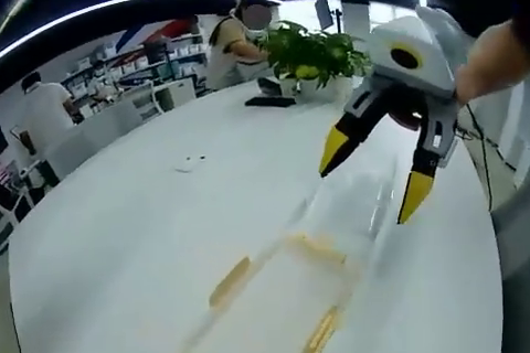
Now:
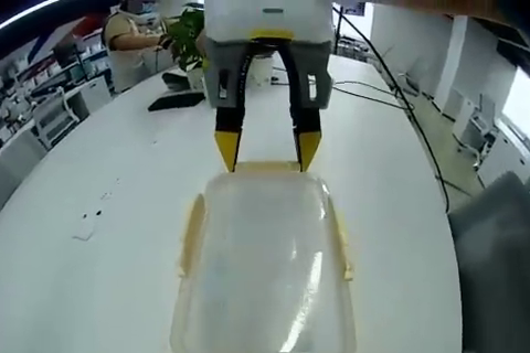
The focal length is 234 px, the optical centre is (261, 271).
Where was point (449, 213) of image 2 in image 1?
[491, 210]
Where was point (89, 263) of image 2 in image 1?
[189, 185]
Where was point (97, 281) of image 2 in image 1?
[194, 196]
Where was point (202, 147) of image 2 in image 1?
[294, 132]
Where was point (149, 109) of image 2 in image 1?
[246, 104]
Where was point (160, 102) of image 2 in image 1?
[256, 100]
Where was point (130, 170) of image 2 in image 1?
[232, 138]
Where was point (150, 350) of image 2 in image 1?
[233, 239]
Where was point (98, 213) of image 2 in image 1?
[201, 159]
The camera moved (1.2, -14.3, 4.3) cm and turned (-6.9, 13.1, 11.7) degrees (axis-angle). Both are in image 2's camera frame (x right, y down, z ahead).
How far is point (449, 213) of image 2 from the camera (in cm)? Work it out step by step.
Match in image 1: (491, 210)
Lens distortion: too large to triangulate
Depth by eye ≈ 31.8 cm
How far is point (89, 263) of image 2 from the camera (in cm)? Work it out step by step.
Match in image 1: (189, 185)
Lens distortion: too large to triangulate
Depth by eye ≈ 27.4 cm
